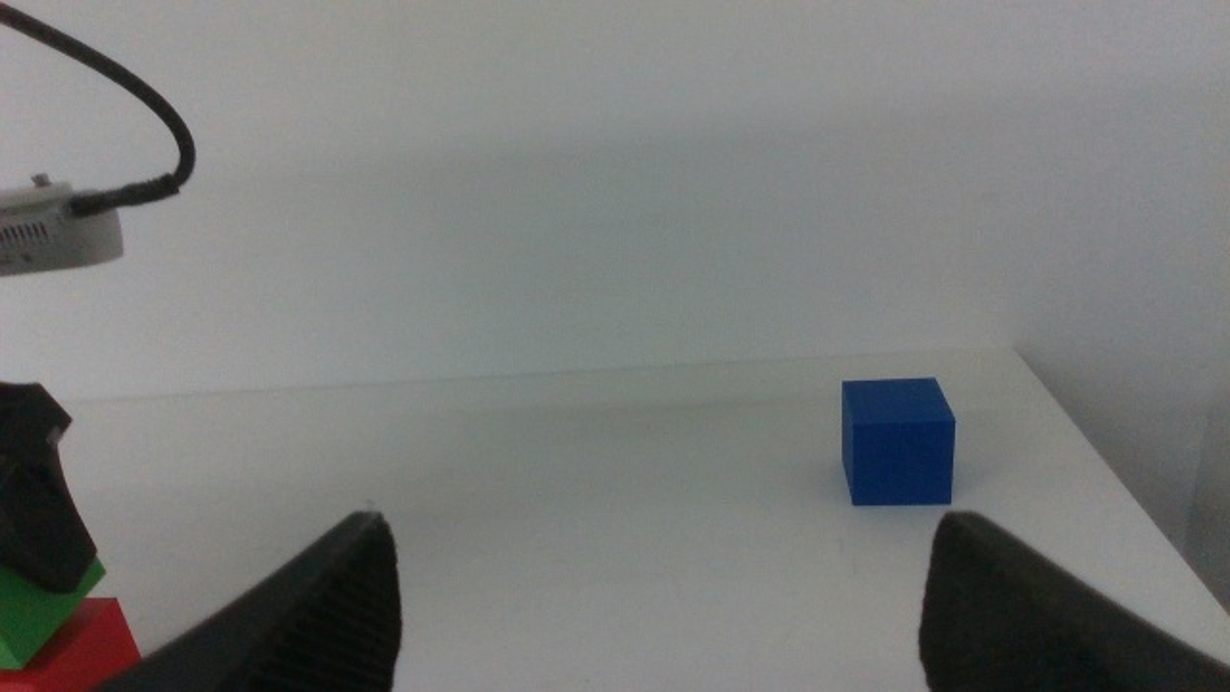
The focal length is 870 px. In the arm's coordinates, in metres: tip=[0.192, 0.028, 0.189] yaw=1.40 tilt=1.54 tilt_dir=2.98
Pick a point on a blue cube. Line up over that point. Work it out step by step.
Blue cube: at (896, 441)
Where the gripper would land: below the image
Gap right in the image ~ 0.124 m
Gap up in the image ~ 0.297 m
Image right, in the arm's axes = (cos(yaw), sin(yaw)) = (cos(1.40), sin(1.40)) = (0.170, 0.985)
Image up, in the arm's axes = (-sin(yaw), cos(yaw)) = (-0.985, 0.170)
Move = gap right * image right + gap up * image up = 0.124 * (0.170, 0.985) + 0.297 * (-0.985, 0.170) = (-0.271, 0.173) m
Goal = tip + move = (0.192, 0.028) + (-0.271, 0.173) = (-0.079, 0.201) m
Distance to move = sqrt((-0.271)**2 + 0.173**2) = 0.322 m
Already lined up (within 0.02 m)? 0.322 >= 0.02, so no
